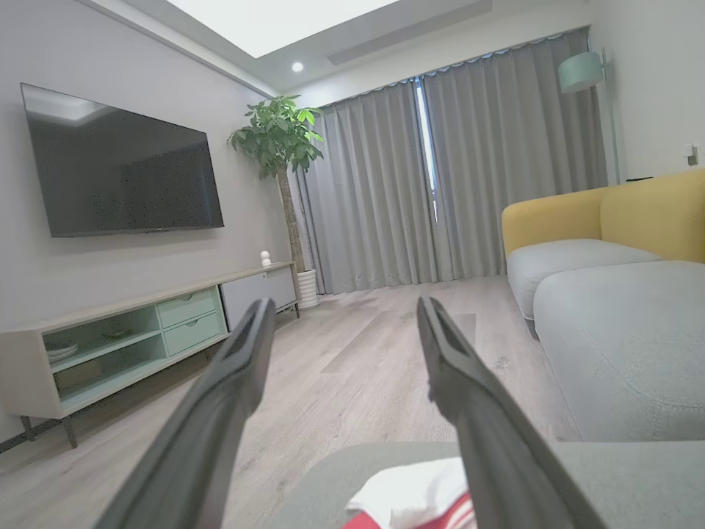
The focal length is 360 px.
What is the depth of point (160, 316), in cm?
185.0
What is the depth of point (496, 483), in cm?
6.2
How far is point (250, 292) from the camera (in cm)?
250.3
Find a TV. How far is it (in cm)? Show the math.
Pixel: (123, 162)
Edges: (119, 108), (127, 232)
Size in pixels = √((127 − 119)² + (232 − 108)²) = 124 px
Real size ≈ 72.2 cm
Depth = focal length × real size ÷ size in pixels = 360 × 72.2 ÷ 124 = 209.6 cm
